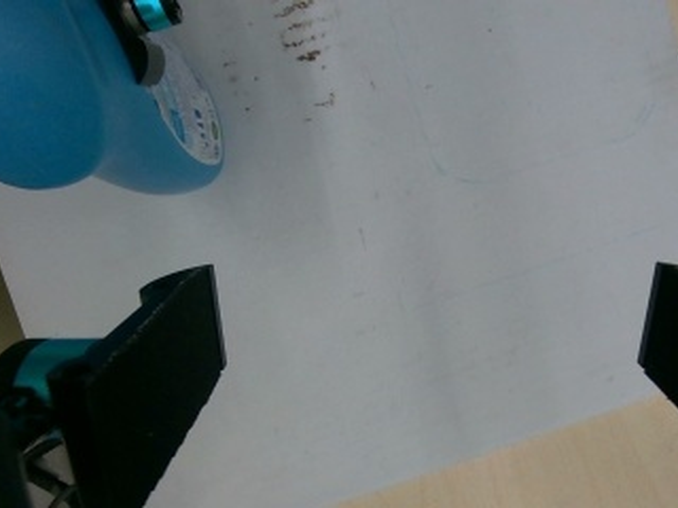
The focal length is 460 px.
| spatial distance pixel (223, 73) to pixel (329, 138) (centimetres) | 8.4 |
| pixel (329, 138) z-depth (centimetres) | 32.3 |
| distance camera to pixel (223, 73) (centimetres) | 32.0 |
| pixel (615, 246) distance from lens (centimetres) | 32.6 |
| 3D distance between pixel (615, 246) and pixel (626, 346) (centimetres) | 7.7 |
